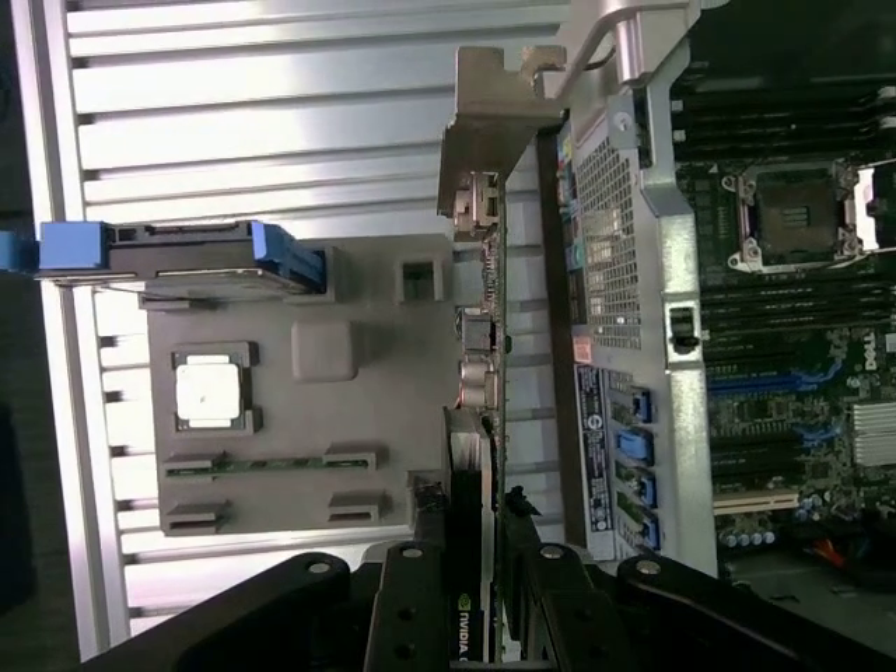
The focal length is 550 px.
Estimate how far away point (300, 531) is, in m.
0.39
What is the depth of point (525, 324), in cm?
40.4
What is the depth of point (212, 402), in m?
0.38
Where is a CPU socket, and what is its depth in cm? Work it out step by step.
Location: (798, 206)
Opposite edges: (737, 221), (855, 214)
Span in pixels = √((855 − 737)² + (221 − 214)²) = 118 px
True span ≈ 8.4 cm
Distance = focal length × true span ÷ span in pixels = 550 × 8.4 ÷ 118 = 39.2 cm
